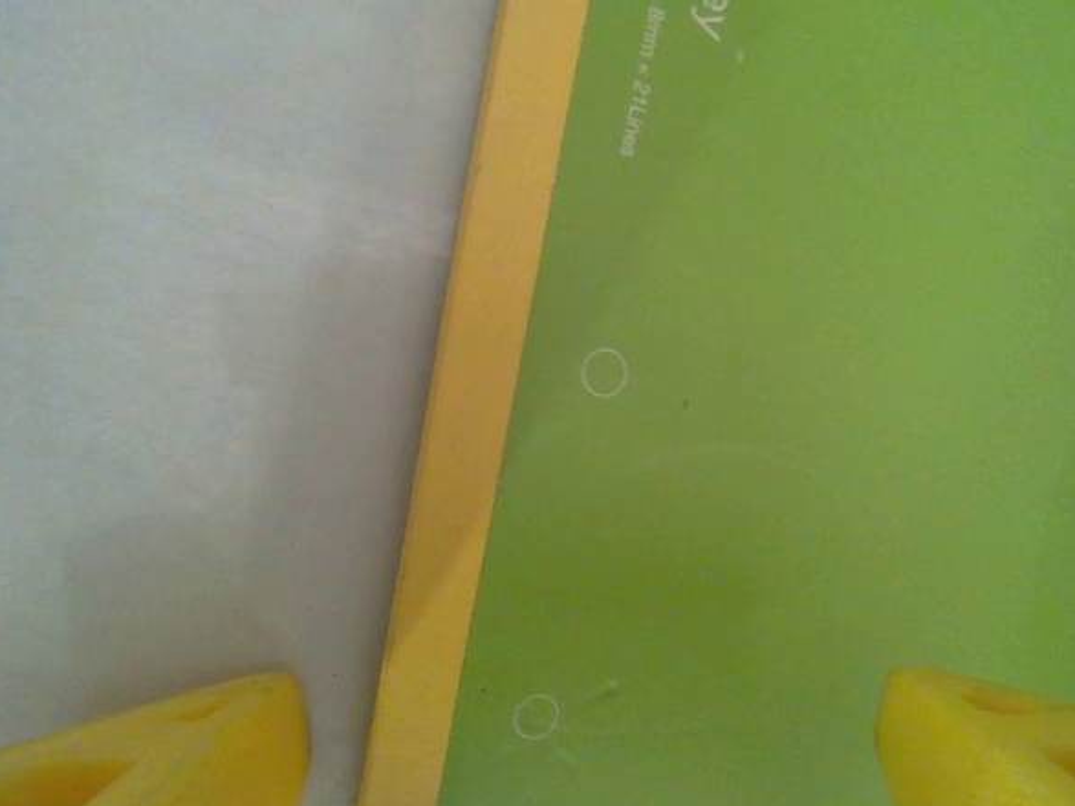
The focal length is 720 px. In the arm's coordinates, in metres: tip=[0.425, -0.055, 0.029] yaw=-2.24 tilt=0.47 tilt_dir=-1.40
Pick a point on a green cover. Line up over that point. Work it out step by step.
Green cover: at (839, 438)
Going straight down, the gripper lands at: (578, 685)
Gap right in the picture ~ 0.042 m
Gap up in the picture ~ 0.033 m
Picture right, in the arm's axes = (cos(yaw), sin(yaw)) = (cos(-2.24), sin(-2.24)) = (-0.620, -0.784)
Picture up, in the arm's axes = (-sin(yaw), cos(yaw)) = (0.784, -0.620)
Move = gap right * picture right + gap up * picture up = 0.042 * (-0.620, -0.784) + 0.033 * (0.784, -0.620) = (0.000, -0.053) m
Goal = tip + move = (0.425, -0.055) + (0.000, -0.053) = (0.425, -0.108) m
Length of the move = sqrt(0.000**2 + (-0.053)**2) = 0.053 m
Lined up to begin with (within 0.02 m)? 0.053 >= 0.02, so no
